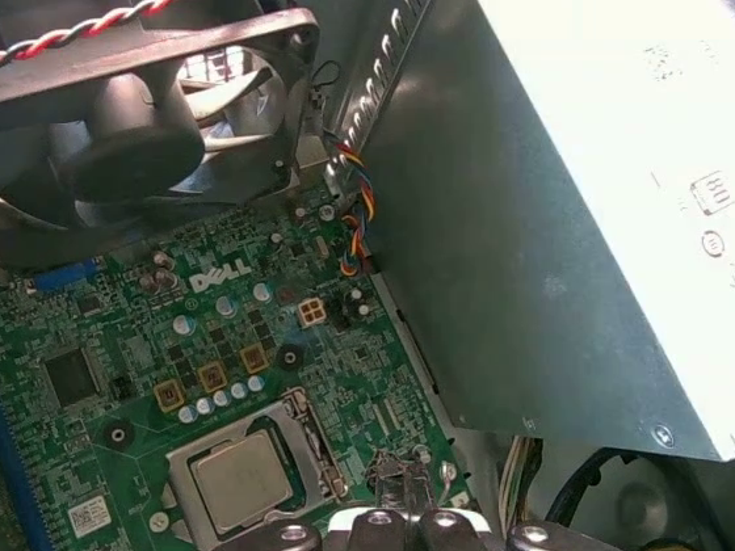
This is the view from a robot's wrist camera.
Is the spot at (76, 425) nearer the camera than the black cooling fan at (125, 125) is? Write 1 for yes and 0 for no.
0
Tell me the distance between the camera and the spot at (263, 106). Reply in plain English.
The spot at (263, 106) sits about 168 millimeters away.
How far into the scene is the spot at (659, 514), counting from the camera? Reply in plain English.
Maybe 266 millimeters.
